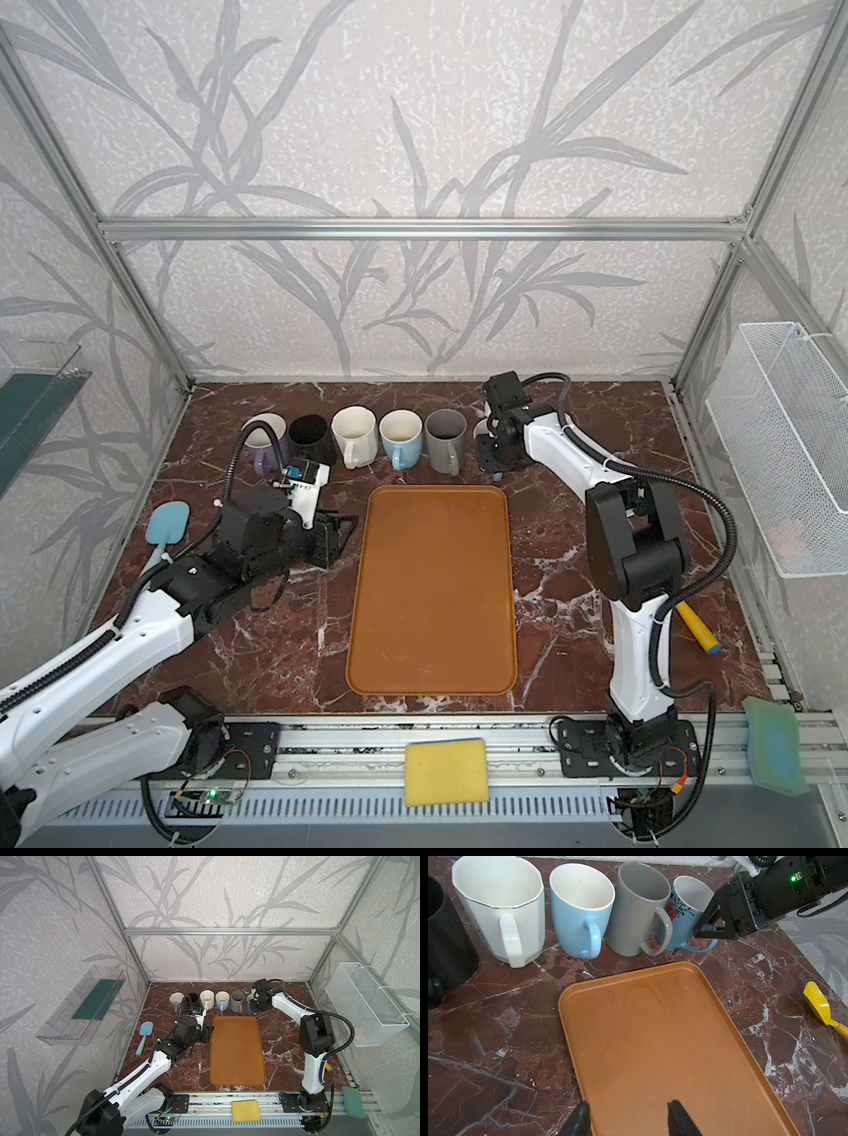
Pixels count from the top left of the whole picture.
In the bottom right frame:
Ranking the yellow scoop at pixel (839,1027) and the grey mug at pixel (639,910) by depth, the farther comes out as the yellow scoop.
Measured across, the light blue mug at pixel (580,910) comes to 0.076 meters.
From where the picture was taken, the light blue mug at pixel (580,910) is about 0.238 meters away.
The direct distance between the light blue mug at pixel (580,910) and the grey mug at pixel (639,910) works out to 0.085 meters.
